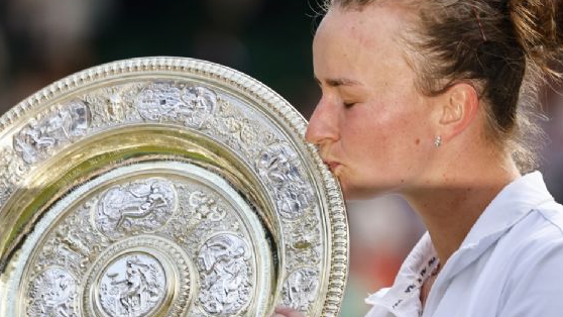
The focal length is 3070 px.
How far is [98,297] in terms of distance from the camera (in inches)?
229

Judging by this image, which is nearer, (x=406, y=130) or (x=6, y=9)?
(x=406, y=130)

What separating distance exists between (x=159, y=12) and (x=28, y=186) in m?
16.0

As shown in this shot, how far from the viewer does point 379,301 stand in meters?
5.81

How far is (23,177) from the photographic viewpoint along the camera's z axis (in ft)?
19.8

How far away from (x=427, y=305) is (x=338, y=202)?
28cm

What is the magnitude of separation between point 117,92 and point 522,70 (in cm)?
84

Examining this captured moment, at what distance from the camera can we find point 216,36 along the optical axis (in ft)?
64.5

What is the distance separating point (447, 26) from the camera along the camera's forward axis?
538cm

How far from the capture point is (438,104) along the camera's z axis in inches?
213

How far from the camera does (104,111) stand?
19.6ft

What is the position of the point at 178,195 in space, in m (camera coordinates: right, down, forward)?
(-0.20, 0.07, 5.88)

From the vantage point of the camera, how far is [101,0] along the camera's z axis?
67.8 feet

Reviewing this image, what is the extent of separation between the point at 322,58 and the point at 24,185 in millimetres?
917

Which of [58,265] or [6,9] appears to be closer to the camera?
[58,265]

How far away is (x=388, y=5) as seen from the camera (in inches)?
212

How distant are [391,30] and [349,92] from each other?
0.13 m

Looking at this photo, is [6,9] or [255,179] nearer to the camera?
[255,179]

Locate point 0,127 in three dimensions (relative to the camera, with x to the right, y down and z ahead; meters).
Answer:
(-0.55, -0.06, 6.02)

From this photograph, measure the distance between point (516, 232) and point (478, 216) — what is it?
0.33m

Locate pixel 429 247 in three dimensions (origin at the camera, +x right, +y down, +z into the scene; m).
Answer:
(0.29, 0.17, 5.95)
